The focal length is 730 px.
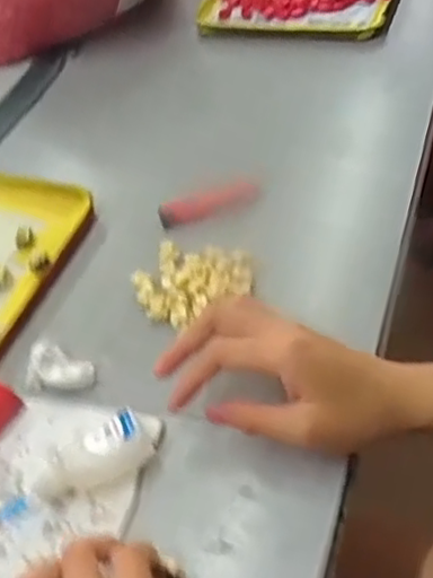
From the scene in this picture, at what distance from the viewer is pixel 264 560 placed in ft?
1.279

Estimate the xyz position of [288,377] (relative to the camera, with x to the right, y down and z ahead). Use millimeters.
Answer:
(39, 47, 389)

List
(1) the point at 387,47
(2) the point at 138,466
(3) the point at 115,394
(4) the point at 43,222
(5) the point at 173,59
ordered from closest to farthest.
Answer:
(2) the point at 138,466 < (3) the point at 115,394 < (4) the point at 43,222 < (1) the point at 387,47 < (5) the point at 173,59

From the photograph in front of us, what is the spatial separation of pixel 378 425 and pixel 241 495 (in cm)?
8.7

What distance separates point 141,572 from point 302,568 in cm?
9.3

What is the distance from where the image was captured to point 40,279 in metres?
0.551

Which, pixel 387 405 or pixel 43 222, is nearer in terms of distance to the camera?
pixel 387 405

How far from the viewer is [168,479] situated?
0.425 metres

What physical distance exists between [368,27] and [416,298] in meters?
0.612

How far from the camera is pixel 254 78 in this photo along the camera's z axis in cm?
74.5

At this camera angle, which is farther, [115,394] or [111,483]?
[115,394]

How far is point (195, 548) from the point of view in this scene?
399 millimetres

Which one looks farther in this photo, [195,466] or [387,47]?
[387,47]

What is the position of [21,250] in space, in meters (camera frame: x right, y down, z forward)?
(-0.147, -0.030, 0.570)

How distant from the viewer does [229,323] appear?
0.414m

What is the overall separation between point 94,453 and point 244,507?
0.090 metres

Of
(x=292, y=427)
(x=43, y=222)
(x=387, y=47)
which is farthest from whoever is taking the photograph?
(x=387, y=47)

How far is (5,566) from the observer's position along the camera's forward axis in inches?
15.85

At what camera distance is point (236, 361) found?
0.395 m

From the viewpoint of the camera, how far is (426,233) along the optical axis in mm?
1187

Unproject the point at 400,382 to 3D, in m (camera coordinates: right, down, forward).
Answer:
(0.105, 0.053, 0.407)

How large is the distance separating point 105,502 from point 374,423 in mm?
157

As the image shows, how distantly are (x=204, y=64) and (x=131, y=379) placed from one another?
392 mm
